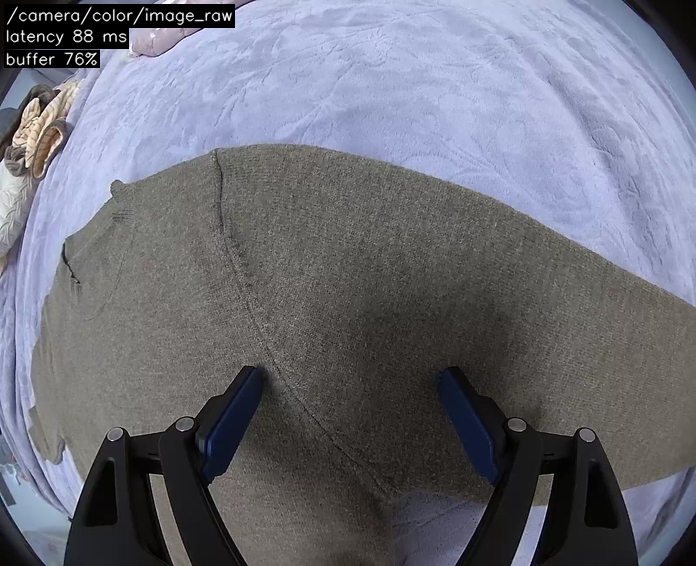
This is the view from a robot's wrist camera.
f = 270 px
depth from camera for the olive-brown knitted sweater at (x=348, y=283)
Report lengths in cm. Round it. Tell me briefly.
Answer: Roughly 11 centimeters.
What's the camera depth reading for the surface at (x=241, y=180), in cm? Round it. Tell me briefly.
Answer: About 11 centimeters from the camera.
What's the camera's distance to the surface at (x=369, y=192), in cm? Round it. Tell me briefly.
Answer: I'd estimate 11 centimeters.
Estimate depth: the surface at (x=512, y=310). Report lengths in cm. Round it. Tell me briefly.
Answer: 9 centimeters.
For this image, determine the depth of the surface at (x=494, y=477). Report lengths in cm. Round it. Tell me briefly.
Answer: Around 6 centimeters.
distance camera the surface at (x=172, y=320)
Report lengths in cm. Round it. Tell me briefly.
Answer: 12 centimeters, roughly.
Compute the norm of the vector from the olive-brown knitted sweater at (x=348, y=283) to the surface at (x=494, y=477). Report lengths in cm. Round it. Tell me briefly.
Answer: 9 centimeters or so.
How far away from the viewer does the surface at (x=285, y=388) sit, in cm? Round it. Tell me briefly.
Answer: Around 11 centimeters.
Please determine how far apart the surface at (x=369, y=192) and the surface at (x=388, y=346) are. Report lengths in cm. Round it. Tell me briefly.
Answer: The distance is about 6 centimeters.
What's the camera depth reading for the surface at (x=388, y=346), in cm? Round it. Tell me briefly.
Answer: Roughly 10 centimeters.
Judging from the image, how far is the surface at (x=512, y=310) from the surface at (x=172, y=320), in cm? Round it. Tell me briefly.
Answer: They're about 16 centimeters apart.
